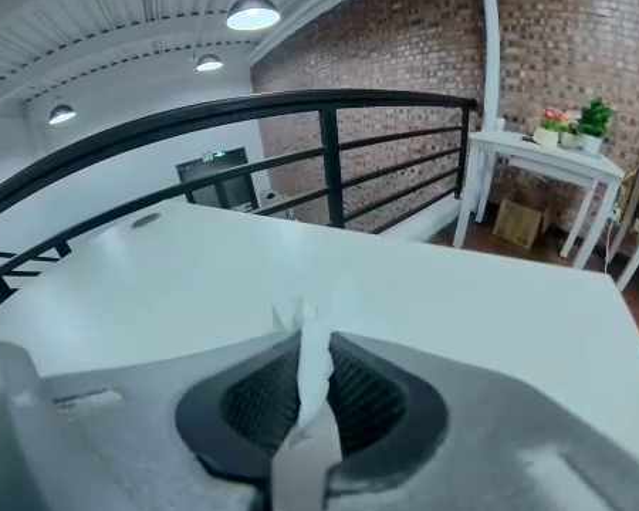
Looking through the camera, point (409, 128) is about 2.0 metres away.
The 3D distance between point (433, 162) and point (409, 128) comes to 0.5 metres.
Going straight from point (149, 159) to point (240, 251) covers 5.7 metres.
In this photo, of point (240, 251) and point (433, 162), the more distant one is point (433, 162).
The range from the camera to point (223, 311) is 0.2 metres.
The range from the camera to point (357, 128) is 2.6 metres.
